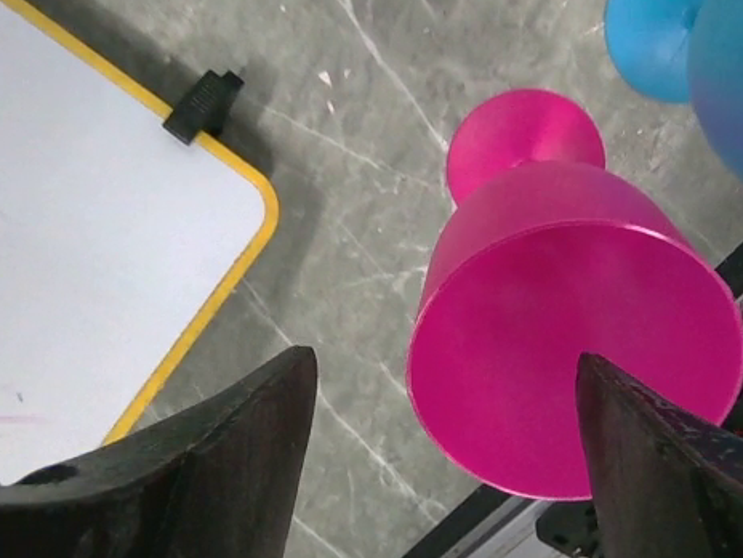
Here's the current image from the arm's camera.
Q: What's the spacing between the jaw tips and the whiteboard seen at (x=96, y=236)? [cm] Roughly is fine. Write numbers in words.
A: Nineteen centimetres
